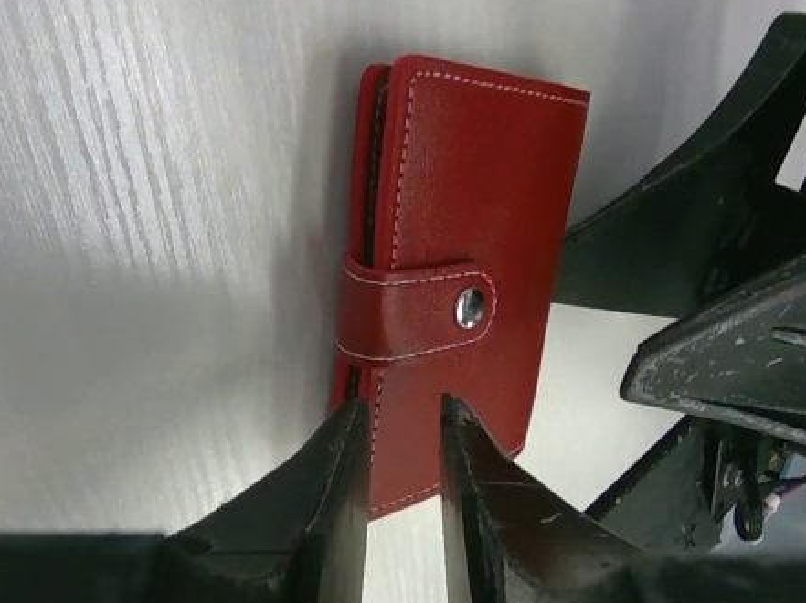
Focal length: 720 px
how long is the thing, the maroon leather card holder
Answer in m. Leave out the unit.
0.106
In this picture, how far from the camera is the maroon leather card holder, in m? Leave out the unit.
0.157
